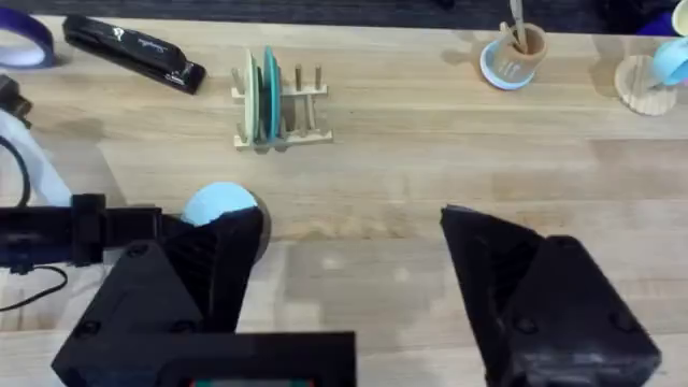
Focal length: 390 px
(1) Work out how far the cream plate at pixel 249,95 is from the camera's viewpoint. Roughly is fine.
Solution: 17 inches.
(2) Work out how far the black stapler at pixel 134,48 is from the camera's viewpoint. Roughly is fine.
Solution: 19 inches.
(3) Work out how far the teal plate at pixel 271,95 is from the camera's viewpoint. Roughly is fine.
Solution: 16 inches.
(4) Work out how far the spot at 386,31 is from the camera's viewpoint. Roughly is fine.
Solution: 23 inches.
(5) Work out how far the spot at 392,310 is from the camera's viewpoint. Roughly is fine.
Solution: 19 inches.
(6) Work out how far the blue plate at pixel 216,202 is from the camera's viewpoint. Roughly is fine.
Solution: 19 inches.
